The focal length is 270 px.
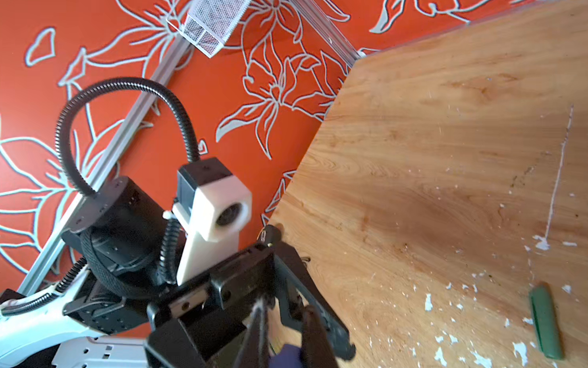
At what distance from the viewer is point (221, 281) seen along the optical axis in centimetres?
19.3

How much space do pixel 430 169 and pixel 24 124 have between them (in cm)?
79.4

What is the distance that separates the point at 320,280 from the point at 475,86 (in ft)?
1.389

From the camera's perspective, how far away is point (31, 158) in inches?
21.41

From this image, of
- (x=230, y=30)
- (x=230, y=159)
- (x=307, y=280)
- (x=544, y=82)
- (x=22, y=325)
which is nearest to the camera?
(x=307, y=280)

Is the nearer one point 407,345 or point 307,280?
point 307,280

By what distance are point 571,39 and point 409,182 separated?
280 millimetres

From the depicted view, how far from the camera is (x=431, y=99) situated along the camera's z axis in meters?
0.518

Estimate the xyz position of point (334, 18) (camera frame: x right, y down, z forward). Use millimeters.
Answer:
(116, -453, 759)

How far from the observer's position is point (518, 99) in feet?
1.283

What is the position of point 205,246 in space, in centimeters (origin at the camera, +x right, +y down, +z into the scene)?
(-6.2, 4.0, 18.6)

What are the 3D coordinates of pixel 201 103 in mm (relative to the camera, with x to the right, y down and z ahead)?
(-244, -199, 679)

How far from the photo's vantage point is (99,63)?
0.566 m

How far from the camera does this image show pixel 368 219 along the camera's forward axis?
50.3 centimetres

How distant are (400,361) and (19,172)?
76.9cm

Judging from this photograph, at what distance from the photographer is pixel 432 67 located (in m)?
0.553

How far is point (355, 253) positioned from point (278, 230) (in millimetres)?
258

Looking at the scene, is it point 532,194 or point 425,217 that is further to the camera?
point 425,217

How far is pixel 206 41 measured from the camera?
23.89 inches

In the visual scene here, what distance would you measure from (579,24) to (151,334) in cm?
60.4

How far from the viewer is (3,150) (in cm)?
52.1

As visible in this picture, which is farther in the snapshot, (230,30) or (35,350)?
(230,30)

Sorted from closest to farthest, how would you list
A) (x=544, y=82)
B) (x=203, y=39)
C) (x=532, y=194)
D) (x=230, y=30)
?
(x=532, y=194), (x=544, y=82), (x=230, y=30), (x=203, y=39)
